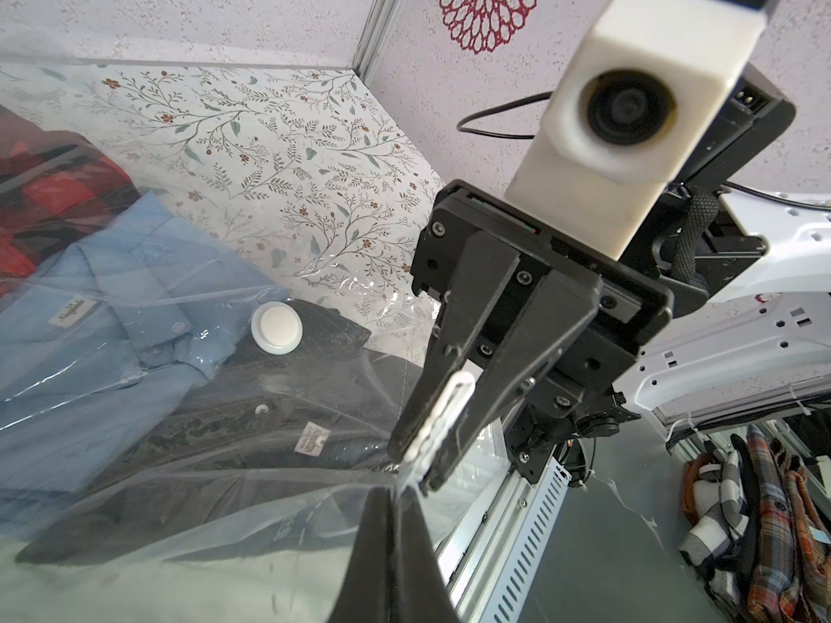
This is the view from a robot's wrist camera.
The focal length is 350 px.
1. Robot, is the light blue shirt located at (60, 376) under 0.7 meters from your finger tips? Answer yes or no.
yes
